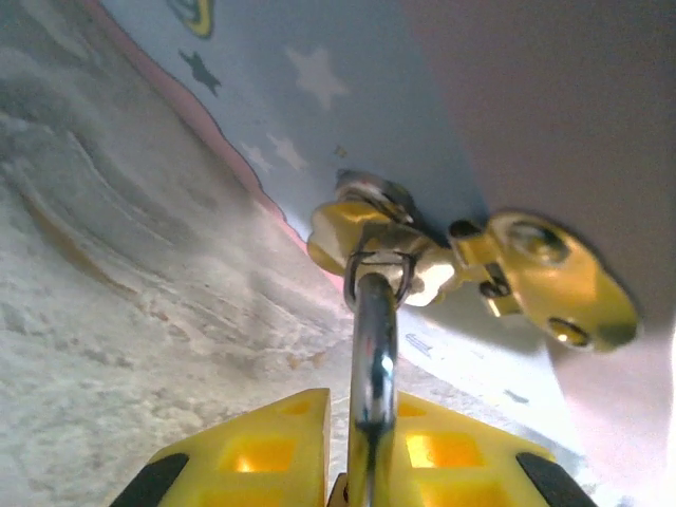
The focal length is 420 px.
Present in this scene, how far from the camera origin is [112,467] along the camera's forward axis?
0.265 feet

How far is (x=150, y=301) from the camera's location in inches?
3.07

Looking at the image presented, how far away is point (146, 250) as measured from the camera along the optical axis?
7.5cm

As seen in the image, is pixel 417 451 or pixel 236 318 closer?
pixel 417 451

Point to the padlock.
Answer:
[372,349]

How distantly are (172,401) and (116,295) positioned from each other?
27 millimetres

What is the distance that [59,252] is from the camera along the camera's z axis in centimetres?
6.7

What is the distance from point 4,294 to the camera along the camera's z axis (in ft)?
0.208

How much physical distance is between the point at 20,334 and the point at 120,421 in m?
0.026

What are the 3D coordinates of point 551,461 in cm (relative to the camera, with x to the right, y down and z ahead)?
(3.1, 3.1, 6.1)

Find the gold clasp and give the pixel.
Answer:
[386, 238]

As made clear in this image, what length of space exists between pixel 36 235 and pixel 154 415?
4.2cm

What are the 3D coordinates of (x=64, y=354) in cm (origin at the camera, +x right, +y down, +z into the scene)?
(-4.8, 1.7, 7.1)

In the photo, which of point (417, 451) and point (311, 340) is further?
point (311, 340)

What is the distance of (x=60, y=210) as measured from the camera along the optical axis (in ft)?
0.215

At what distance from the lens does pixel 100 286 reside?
72 mm

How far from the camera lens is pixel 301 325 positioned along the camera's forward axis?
10.4 cm

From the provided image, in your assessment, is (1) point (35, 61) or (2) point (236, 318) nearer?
(1) point (35, 61)
